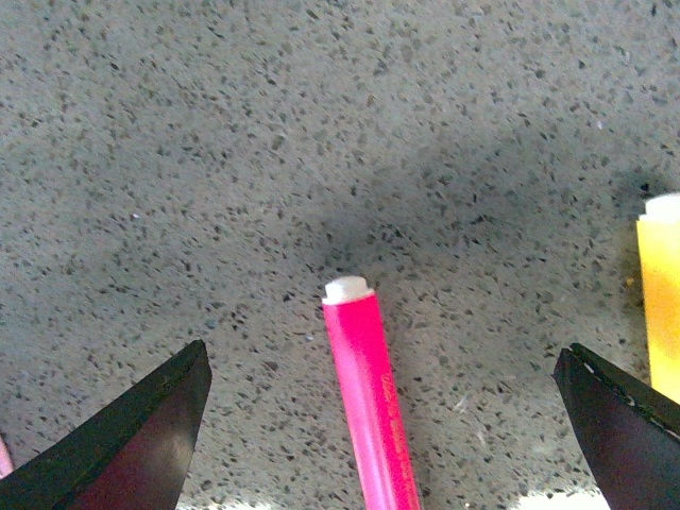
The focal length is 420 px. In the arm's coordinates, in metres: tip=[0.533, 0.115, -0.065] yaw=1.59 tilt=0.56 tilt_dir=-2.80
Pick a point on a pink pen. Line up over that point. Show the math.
Pink pen: at (351, 303)
Going straight down, the gripper lands at: (379, 343)
Gap right in the image ≈ -0.008 m
Gap up in the image ≈ 0.011 m
Image right, in the arm's axes = (cos(yaw), sin(yaw)) = (cos(1.59), sin(1.59)) = (-0.019, 1.000)
Image up, in the arm's axes = (-sin(yaw), cos(yaw)) = (-1.000, -0.019)
Move = gap right * image right + gap up * image up = -0.008 * (-0.019, 1.000) + 0.011 * (-1.000, -0.019) = (-0.011, -0.008) m
New position = tip + move = (0.533, 0.115) + (-0.011, -0.008) = (0.522, 0.107) m
Distance to move = sqrt((-0.011)^2 + (-0.008)^2) = 0.014 m
Lined up already (within 0.02 m)? 0.014 < 0.02, so yes
